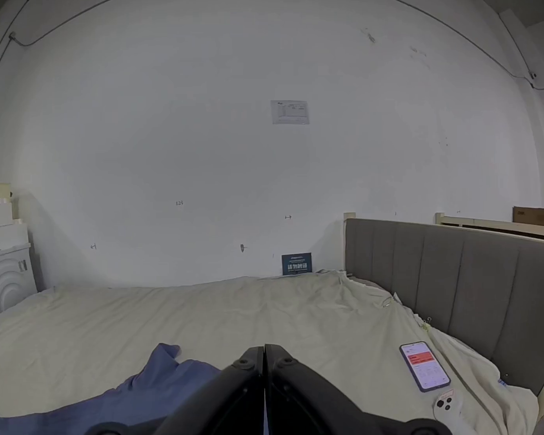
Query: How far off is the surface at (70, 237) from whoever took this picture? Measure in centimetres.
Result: 110.1
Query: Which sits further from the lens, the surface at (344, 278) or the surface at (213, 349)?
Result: surface at (344, 278)
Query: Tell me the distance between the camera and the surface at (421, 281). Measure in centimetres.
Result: 55.9
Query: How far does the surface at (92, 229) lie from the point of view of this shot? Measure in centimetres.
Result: 112.5
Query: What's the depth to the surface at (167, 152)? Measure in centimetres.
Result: 118.3
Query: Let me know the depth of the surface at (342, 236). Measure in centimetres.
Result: 130.0
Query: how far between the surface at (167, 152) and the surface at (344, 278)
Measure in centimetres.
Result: 116.7
